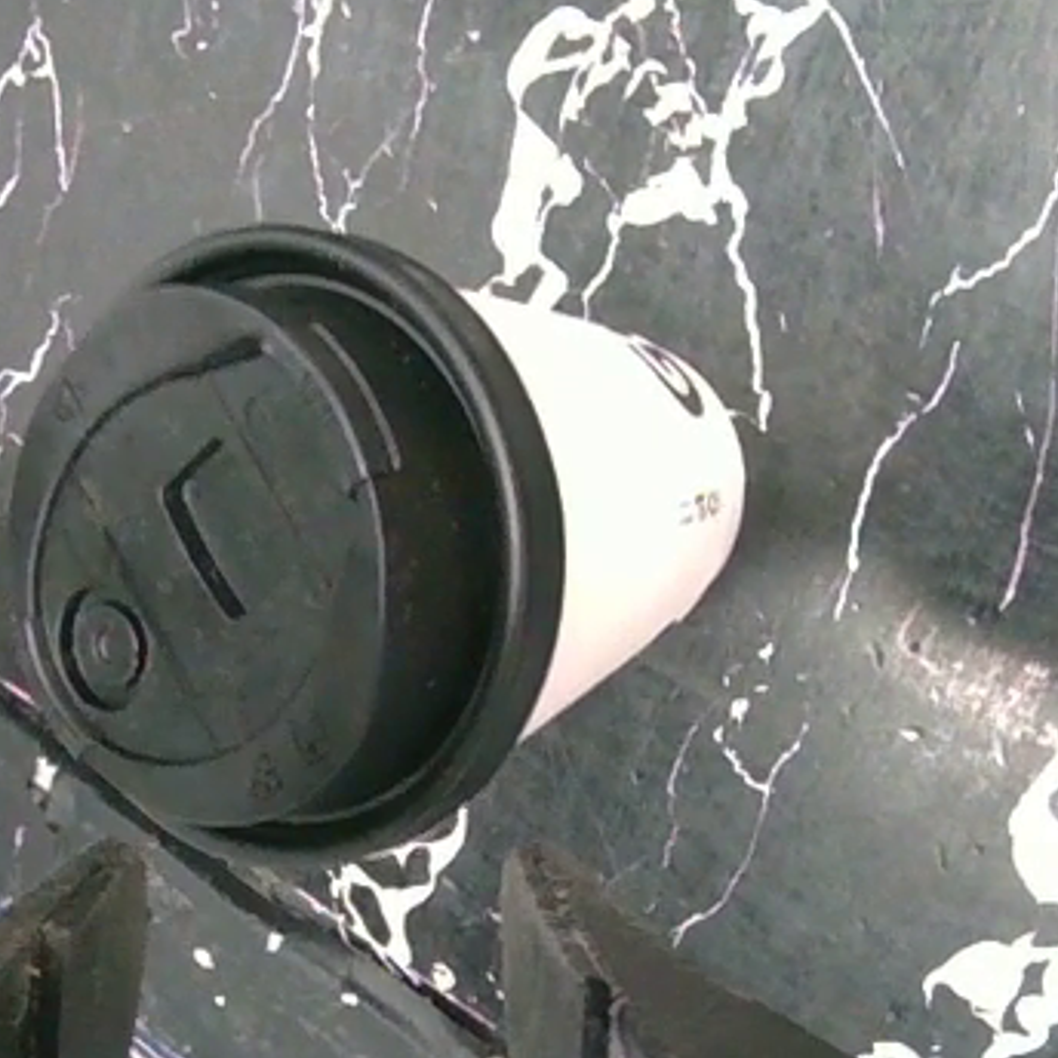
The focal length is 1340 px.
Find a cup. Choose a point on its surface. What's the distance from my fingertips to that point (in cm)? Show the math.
Where the fingertips would meet: pixel (313, 867), depth ~ 14.9 cm
Cup: pixel (376, 481), depth ~ 15.8 cm
Forward = object depth - fingertip depth = 15.8 - 14.9 = 0.9 cm
Right of the fingertips ~ 0.7 cm
Down from the fingertips ~ -4.4 cm
Total distance = sqrt(forward**2 + right**2 + down**2) = sqrt(0.9**2 + 0.7**2 + (-4.4)**2) = 4.5 cm
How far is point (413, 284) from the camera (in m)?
0.16
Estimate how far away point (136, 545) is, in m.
0.18
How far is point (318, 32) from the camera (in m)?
0.29
